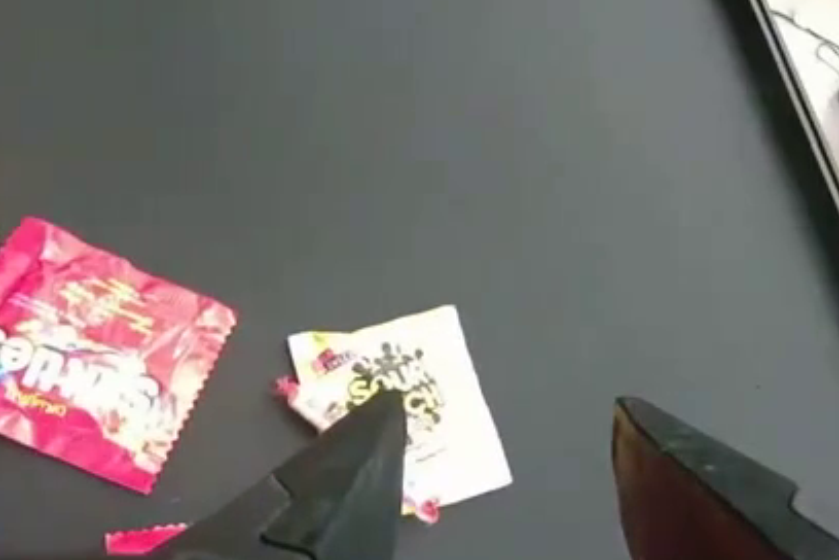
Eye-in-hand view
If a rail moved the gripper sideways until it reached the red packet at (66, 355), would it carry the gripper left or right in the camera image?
left

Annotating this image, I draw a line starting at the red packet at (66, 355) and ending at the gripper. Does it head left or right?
right

